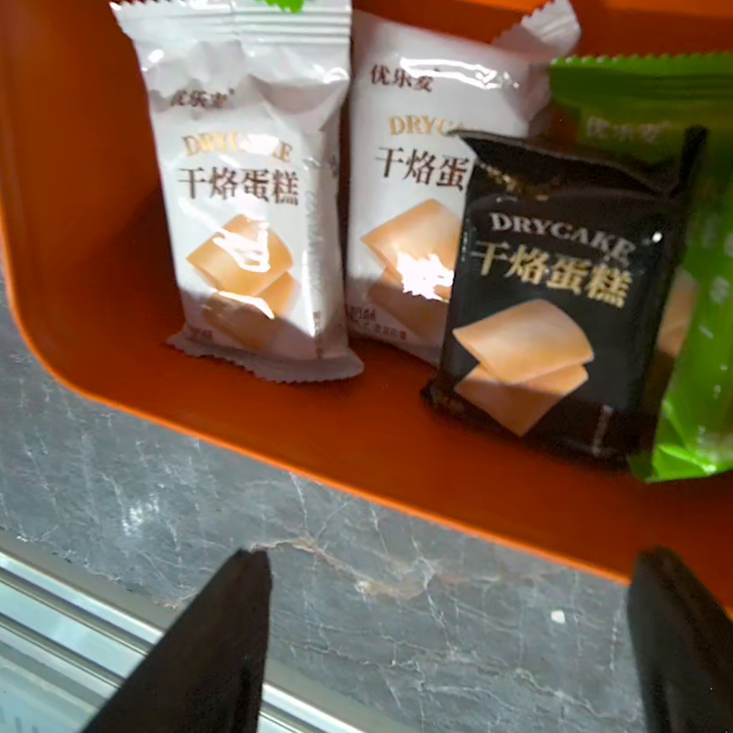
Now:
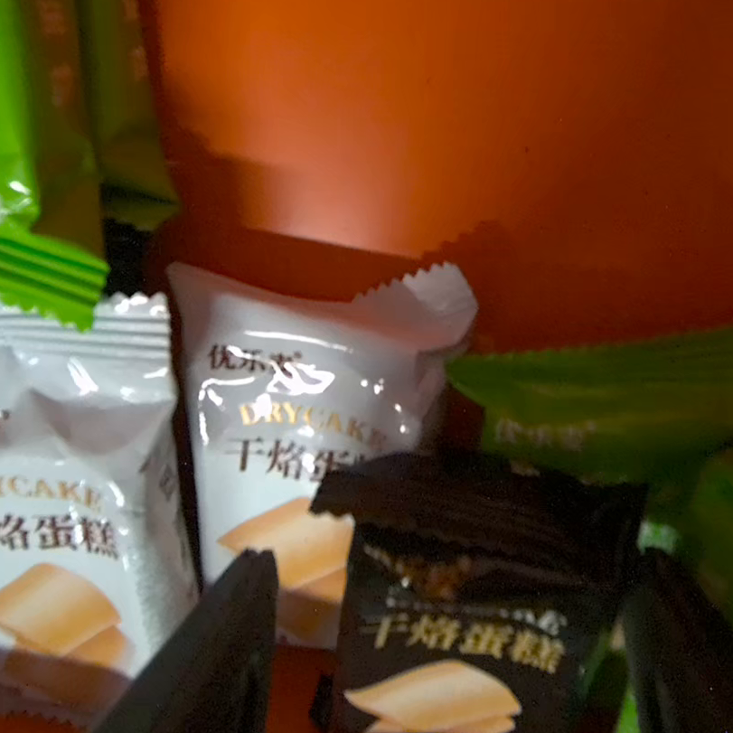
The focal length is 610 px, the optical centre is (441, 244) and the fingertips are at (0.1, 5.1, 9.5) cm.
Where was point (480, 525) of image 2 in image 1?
[571, 153]
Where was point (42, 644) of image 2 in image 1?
[232, 291]
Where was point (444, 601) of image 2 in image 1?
[539, 215]
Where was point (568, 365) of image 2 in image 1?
[650, 73]
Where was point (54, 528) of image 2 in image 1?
[255, 181]
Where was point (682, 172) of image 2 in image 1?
out of view
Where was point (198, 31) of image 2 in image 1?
out of view
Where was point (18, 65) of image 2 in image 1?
out of view
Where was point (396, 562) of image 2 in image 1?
[503, 174]
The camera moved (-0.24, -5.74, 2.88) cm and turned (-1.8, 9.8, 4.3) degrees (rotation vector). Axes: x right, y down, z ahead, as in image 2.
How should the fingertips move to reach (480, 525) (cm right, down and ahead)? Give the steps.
In image 1: (571, 153)
Lens distortion: small
Without the rotation = (571, 153) rotated by (1.8, -9.8, -4.3) degrees = (458, 130)
Parallax in y = 130 − 525 = -395 px
Pixels from centre = 130 − 244 = -114 px
Depth = (focal length × move down − pixels from centre × move ahead) ÷ parallax = (610 × (-5.74) − (-114) × 2.88) ÷ (-395) = (-3501.4 − (-328.32)) ÷ (-395) = -3173.08 ÷ (-395) = 8.0 cm
Right of the camera ≈ 0.5 cm
Down from the camera ≈ 3.5 cm
Offset = (right, down, depth) − fingertips = (0.5, 3.5, 8.0) − (0.1, 5.1, 9.5) = (0.4, -1.6, -1.5) cm
Between the fingers? no
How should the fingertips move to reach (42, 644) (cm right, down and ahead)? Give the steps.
In image 1: (232, 291)
Lens distortion: small
Without the rotation = (232, 291) rotated by (1.8, -9.8, -4.3) degrees = (112, 295)
Parallax in y = 295 − 644 = -349 px
Pixels from centre = 295 − 244 = 51 px
Depth = (focal length × move down − pixels from centre × move ahead) ÷ parallax = (610 × (-5.74) − 51 × 2.88) ÷ (-349) = (-3501.4 − 146.88) ÷ (-349) = -3648.28 ÷ (-349) = 10.5 cm
Right of the camera ≈ -6.9 cm
Down from the camera ≈ 6.5 cm
Offset = (right, down, depth) − fingertips = (-6.9, 6.5, 10.5) − (0.1, 5.1, 9.5) = (-7.0, 1.4, 1.0) cm
Between the fingers? no
